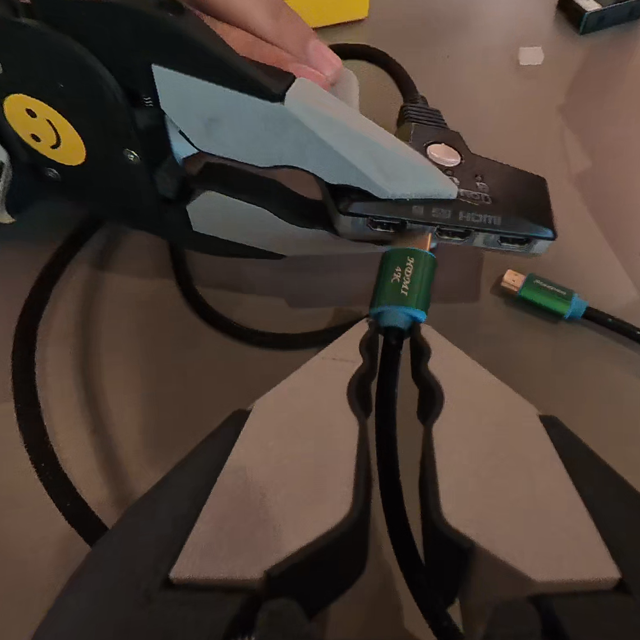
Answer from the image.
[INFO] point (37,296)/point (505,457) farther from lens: Point (37,296).
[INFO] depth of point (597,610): 0.051 metres.
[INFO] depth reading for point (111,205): 0.205 metres.
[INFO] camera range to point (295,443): 0.087 metres.
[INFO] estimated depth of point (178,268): 0.255 metres.
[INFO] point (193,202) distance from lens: 0.195 metres.
